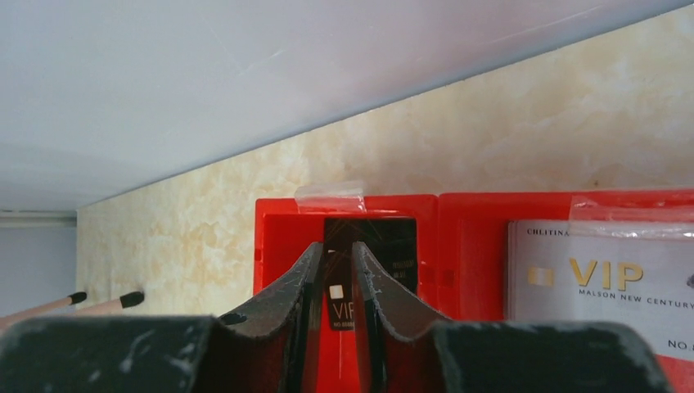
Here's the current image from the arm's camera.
<question>Need to know if the point at (57, 291) is further from the camera than the point at (241, 60).</question>
<answer>yes</answer>
<question>Need to know if the point at (476, 182) is further from the camera than the point at (227, 208).</question>
<answer>no</answer>
<question>Need to know if the point at (380, 106) is further from the camera than the point at (478, 132).</question>
<answer>yes</answer>
<question>Estimate depth: the point at (347, 177).</question>
<answer>28.0 centimeters</answer>
<question>Judging from the image, how far is the point at (241, 60) from the point at (476, 182)?</question>
<answer>16.1 centimeters</answer>
<question>Now find how far the point at (347, 177) is from the point at (380, 106).</question>
<answer>6.0 centimeters</answer>
